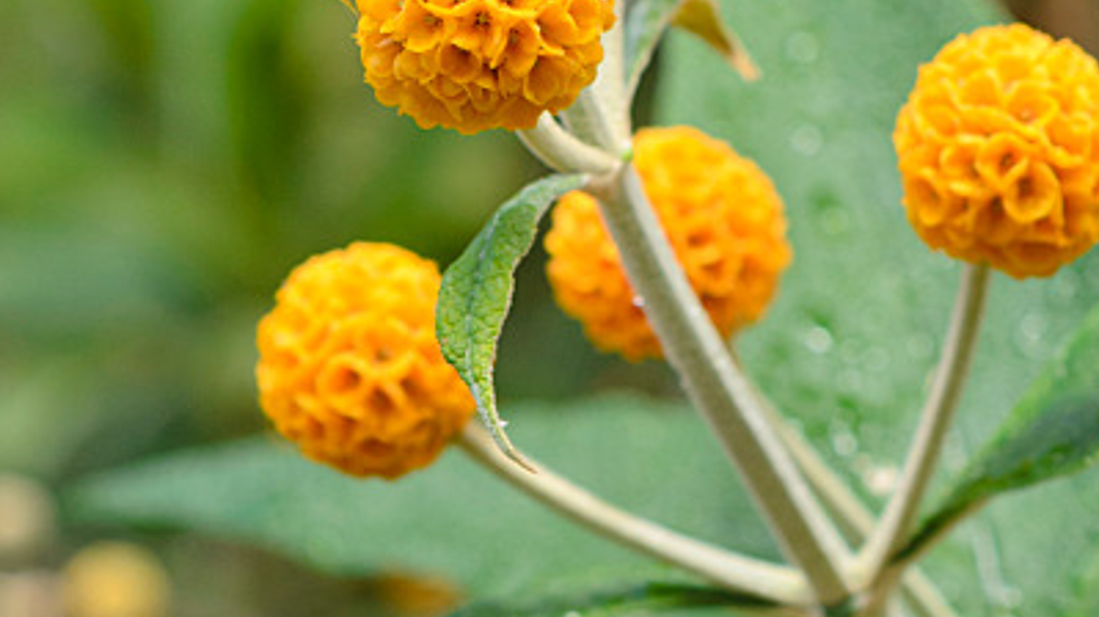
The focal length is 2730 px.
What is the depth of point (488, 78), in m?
0.183
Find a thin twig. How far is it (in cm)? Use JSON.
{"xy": [640, 530], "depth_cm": 21.3}
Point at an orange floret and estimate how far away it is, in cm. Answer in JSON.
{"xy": [480, 9], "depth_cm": 18.2}
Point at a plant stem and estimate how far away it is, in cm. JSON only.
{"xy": [659, 271], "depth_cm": 19.6}
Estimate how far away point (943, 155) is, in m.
0.202
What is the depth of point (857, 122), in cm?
26.3
